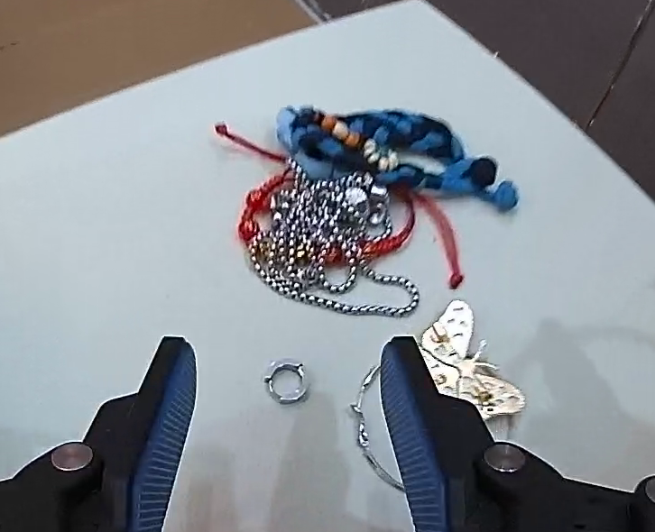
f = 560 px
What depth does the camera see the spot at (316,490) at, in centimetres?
14.8

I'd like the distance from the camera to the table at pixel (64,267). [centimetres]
17.1

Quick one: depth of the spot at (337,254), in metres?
0.184

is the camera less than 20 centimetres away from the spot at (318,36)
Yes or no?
no

